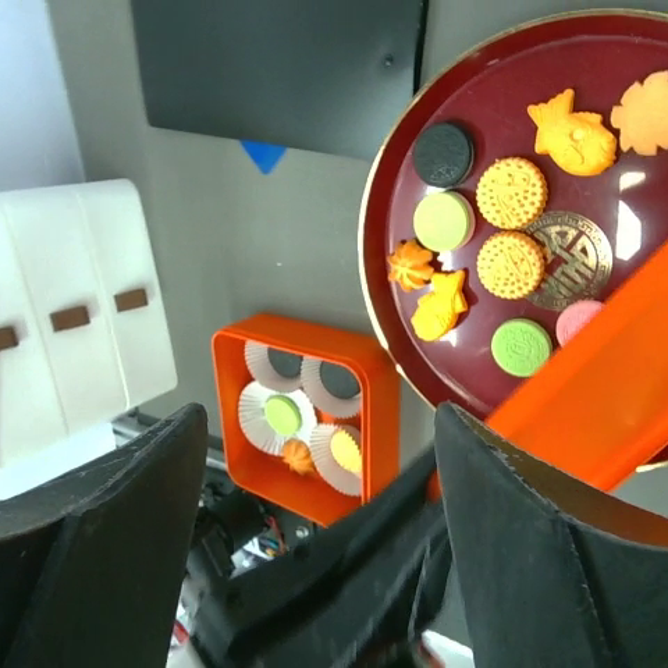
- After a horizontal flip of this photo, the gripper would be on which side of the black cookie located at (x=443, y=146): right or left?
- right
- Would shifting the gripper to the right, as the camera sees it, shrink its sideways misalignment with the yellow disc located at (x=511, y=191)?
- yes
